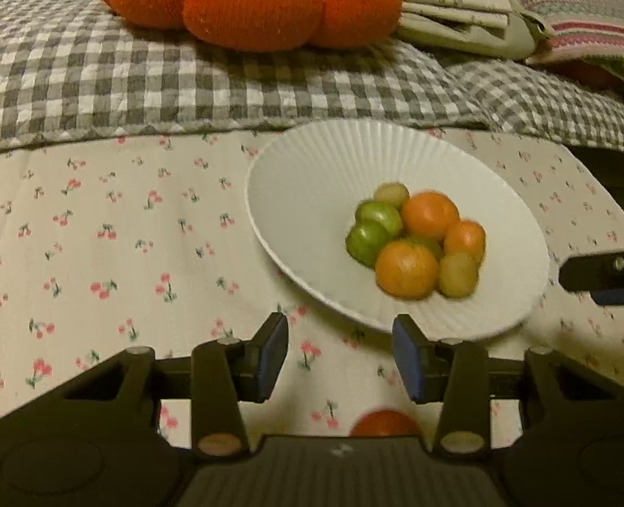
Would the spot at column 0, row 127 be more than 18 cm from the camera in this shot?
yes
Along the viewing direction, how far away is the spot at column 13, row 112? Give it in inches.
~10.9 in
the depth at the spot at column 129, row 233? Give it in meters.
~0.256 m
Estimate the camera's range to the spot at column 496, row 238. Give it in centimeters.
~28.4 cm
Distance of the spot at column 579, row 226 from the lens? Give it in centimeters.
~35.4 cm
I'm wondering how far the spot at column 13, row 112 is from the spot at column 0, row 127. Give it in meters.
~0.018 m
